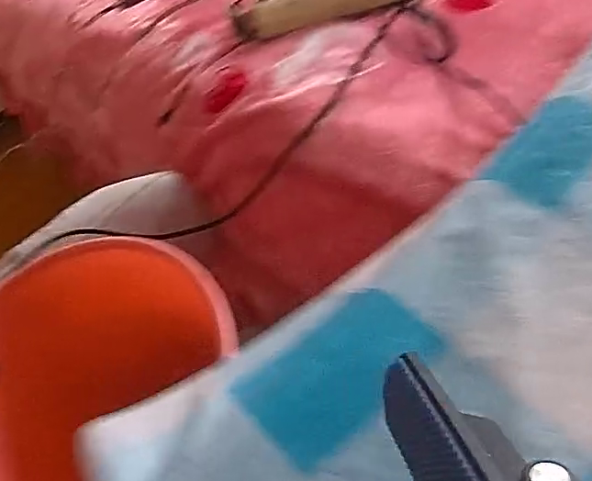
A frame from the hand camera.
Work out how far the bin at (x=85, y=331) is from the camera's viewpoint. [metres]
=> Its depth is about 0.394 metres.
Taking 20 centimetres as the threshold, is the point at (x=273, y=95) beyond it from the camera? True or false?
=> True
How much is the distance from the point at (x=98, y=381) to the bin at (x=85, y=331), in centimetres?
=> Straight line: 6.0 centimetres.
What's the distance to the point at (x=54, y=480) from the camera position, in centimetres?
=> 39.5 centimetres.
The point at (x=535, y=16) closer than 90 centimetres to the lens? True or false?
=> True
